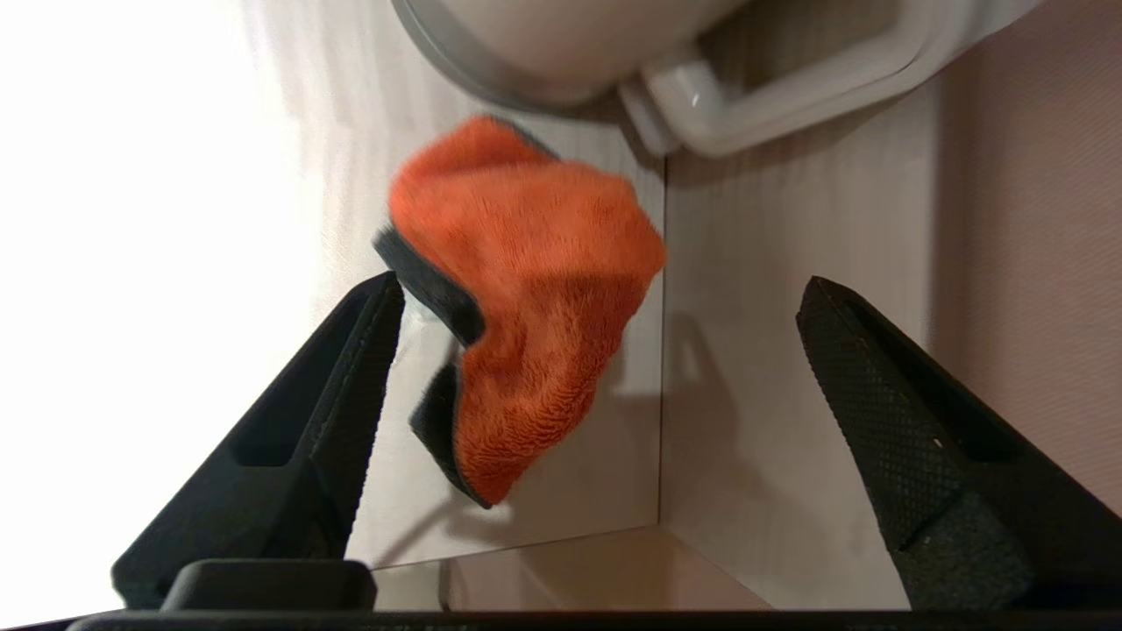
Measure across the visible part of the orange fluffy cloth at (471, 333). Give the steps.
Actual size ≈ 14.0 cm
Edge pixels: (419, 436), (561, 160)
Apparent size = √((561 - 419)² + (436 - 160)²) = 310 px
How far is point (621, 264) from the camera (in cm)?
20.7
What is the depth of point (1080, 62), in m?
0.143
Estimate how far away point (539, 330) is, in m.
0.214
